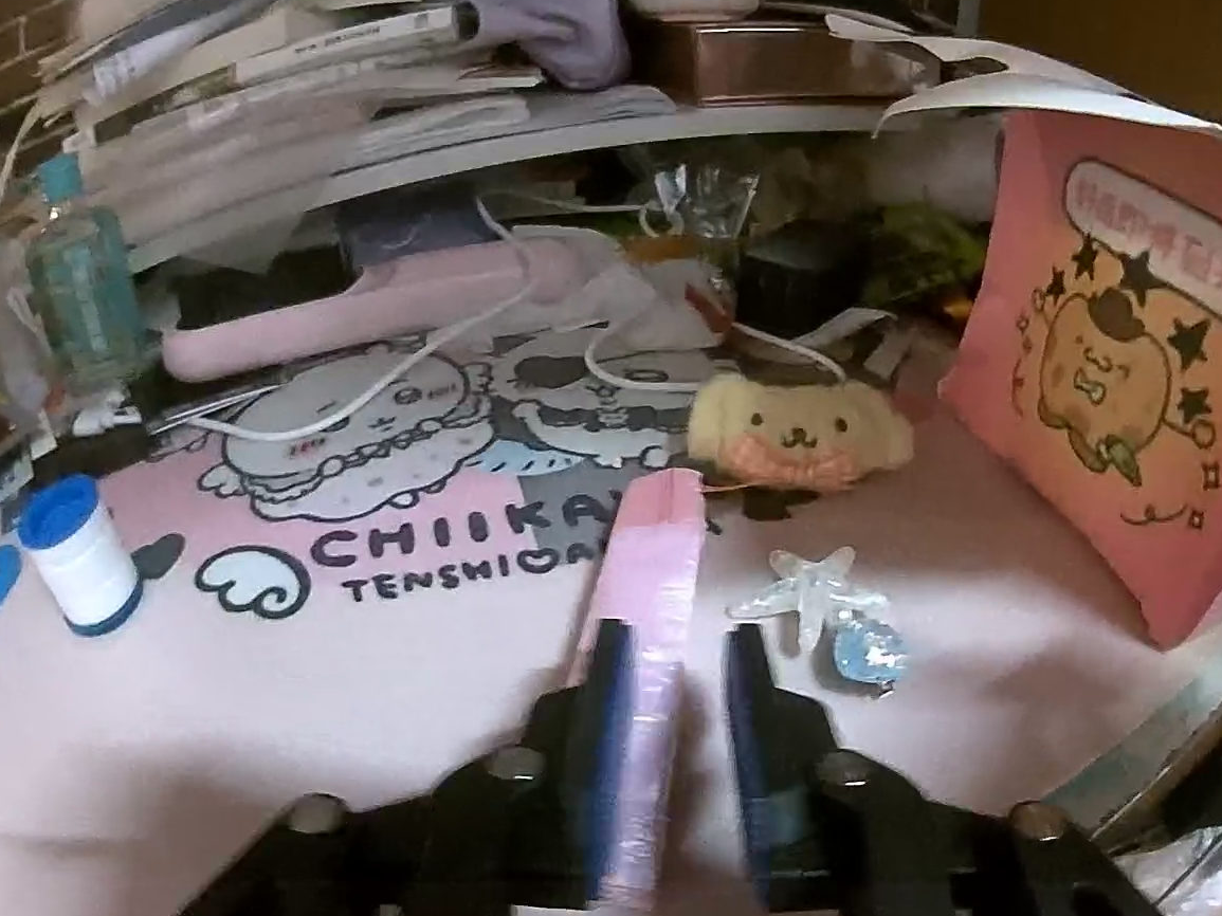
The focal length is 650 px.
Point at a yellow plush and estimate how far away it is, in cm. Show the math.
Pixel: (764, 436)
Edge pixels: (689, 427), (912, 441)
Size in pixels = sqrt((912 - 689)^2 + (441 - 427)^2) = 223 px
Physical size ≈ 7.0 cm
Depth = focal length * physical size / size in pixels = 650 * 7.0 / 223 = 20.4 cm
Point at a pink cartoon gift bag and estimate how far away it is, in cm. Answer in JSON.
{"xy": [1157, 263], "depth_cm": 13.6}
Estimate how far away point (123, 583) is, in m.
0.131
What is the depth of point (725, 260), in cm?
32.0
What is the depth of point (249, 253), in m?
0.218
